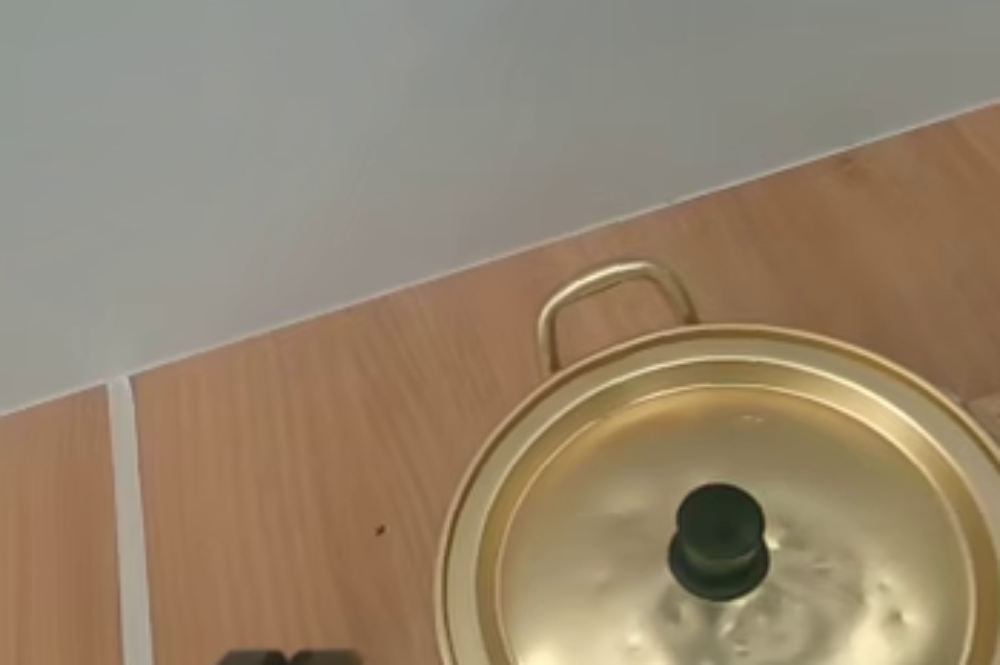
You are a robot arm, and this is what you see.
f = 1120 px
Would you mind estimating how wide the black knob at [717, 548] is? Use cm. Tell me briefly.

Looks like 2.4 cm.

Say the depth of the black knob at [717, 548]. Use cm. Tell me briefly.

29.7 cm, roughly.

